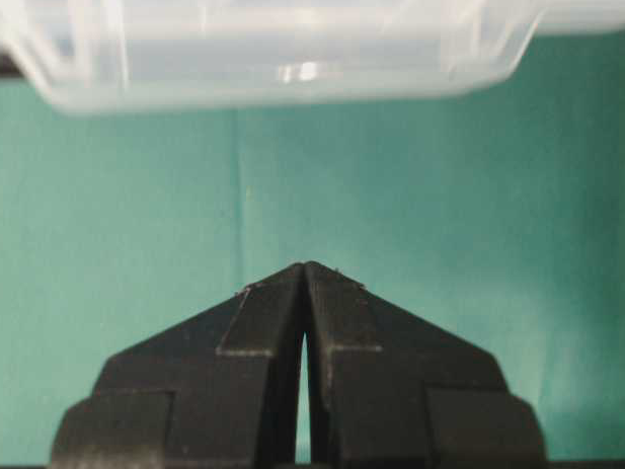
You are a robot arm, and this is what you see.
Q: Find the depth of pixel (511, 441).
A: It's 7.1cm away.
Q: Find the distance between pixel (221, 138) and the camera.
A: It's roughly 28.9cm from the lens.
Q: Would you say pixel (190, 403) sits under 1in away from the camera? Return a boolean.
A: false
